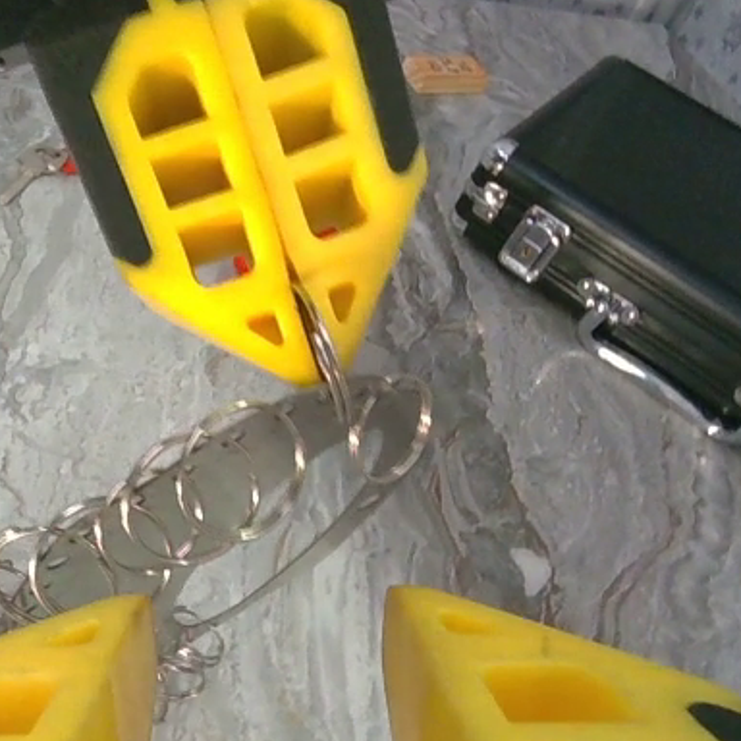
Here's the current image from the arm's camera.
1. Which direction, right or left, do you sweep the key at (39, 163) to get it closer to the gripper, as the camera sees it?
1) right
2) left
1
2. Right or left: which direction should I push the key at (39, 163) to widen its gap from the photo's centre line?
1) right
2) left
2
